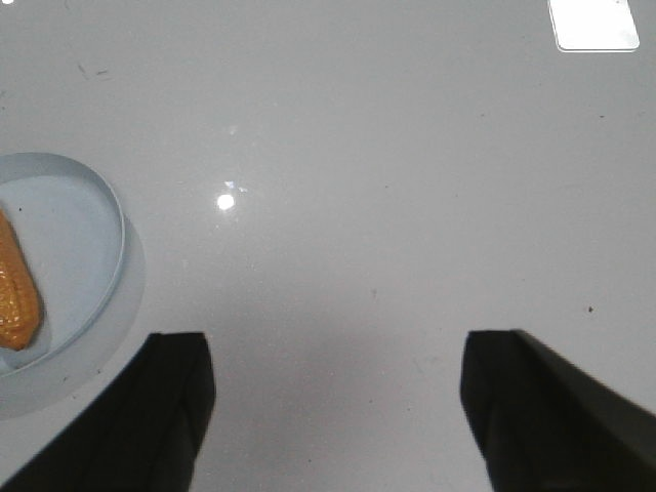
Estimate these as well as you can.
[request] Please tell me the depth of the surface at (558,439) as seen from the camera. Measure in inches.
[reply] roughly 3 in
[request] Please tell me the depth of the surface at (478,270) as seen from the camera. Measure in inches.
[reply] roughly 15 in
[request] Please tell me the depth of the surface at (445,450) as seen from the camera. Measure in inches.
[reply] roughly 13 in
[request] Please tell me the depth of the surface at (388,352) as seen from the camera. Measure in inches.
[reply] roughly 14 in
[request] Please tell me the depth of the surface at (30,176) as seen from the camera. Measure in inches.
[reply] roughly 17 in
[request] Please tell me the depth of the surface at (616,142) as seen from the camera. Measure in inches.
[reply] roughly 16 in
